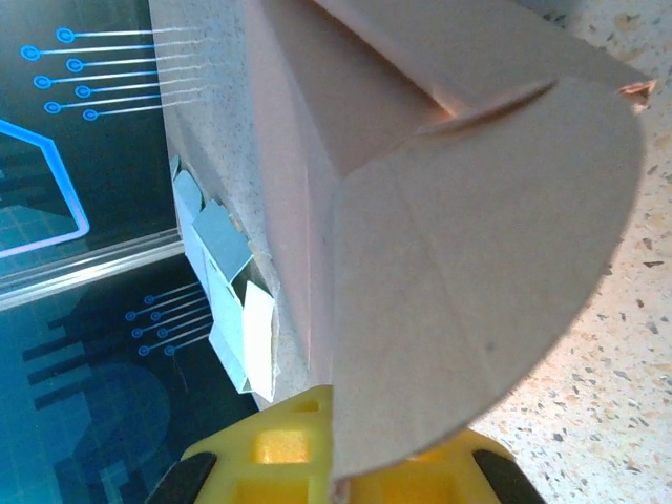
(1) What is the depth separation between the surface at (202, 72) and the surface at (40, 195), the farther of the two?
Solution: ~247 mm
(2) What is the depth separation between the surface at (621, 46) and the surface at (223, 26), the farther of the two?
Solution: ~192 mm
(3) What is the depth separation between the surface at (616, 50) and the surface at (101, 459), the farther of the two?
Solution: ~529 mm
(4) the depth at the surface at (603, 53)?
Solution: ~96 mm
